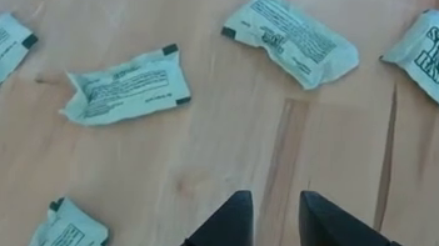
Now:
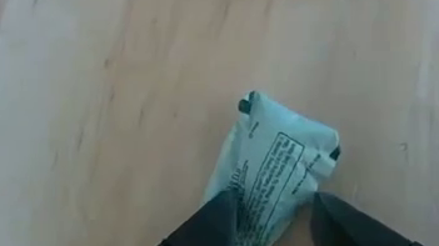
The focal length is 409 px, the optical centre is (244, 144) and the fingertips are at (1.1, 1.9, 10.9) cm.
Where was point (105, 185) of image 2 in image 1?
out of view
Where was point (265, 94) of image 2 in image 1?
[69, 199]
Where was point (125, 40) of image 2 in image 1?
out of view
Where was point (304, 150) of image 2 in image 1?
[83, 237]
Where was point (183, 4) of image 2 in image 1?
[23, 138]
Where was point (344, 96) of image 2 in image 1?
[112, 207]
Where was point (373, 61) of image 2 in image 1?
[131, 185]
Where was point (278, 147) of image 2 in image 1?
[67, 233]
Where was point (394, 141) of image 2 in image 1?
[136, 240]
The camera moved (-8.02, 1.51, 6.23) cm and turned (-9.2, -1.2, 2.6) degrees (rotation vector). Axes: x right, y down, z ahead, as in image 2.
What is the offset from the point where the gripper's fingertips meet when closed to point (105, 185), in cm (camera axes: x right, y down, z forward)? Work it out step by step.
Match in image 1: out of view, so can't triangulate
Estimated depth ≈ 12.1 cm
Right of the camera = (x - centre x) × depth / focal length = (105 - 244) × 12.1 / 409 = -4.1 cm
Down from the camera = (y - centre y) × depth / focal length = (185 - 144) × 12.1 / 409 = 1.2 cm
Offset = (right, down, depth) - fingertips = (-4.1, 1.2, 12.1) - (1.1, 1.9, 10.9) = (-5.2, -0.7, 1.2) cm
Between the fingers? no
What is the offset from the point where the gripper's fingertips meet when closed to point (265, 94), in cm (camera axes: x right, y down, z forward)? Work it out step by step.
Match in image 1: (69, 199)
Lens distortion: small
With the camera's turn undone = (69, 199) rotated by (9.2, 1.2, -2.6) degrees = (82, 140)
Disparity in x = 82 - 265 = -183 px
Pixels from centre = 82 - 244 = -162 px
Depth = (focal length × move right - pixels from centre × move ahead) / disparity = (409 × (-8.02) - (-162) × 6.23) / (-183) = (-3280.18 - (-1009.26)) / (-183) = -2270.92 / (-183) = 12.4 cm
Right of the camera = (x - centre x) × depth / focal length = (265 - 244) × 12.4 / 409 = 0.6 cm
Down from the camera = (y - centre y) × depth / focal length = (94 - 144) × 12.4 / 409 = -1.5 cm
Offset = (right, down, depth) - fingertips = (0.6, -1.5, 12.4) - (1.1, 1.9, 10.9) = (-0.5, -3.4, 1.5) cm
Between the fingers? no
